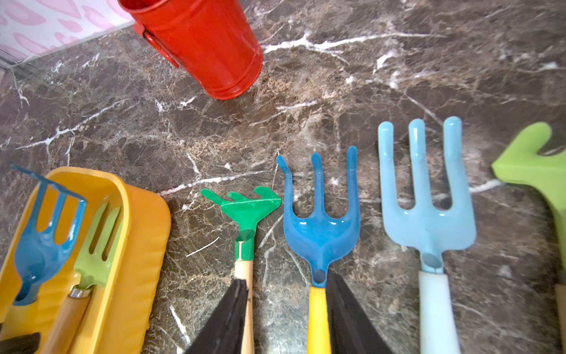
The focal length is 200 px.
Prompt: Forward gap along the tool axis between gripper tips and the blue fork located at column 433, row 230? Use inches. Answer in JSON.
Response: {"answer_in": 2.5}

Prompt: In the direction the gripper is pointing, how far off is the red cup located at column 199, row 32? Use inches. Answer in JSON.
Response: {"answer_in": 6.1}

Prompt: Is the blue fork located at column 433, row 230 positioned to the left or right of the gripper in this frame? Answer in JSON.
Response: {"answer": "right"}

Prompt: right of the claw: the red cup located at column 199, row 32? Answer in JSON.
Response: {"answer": false}

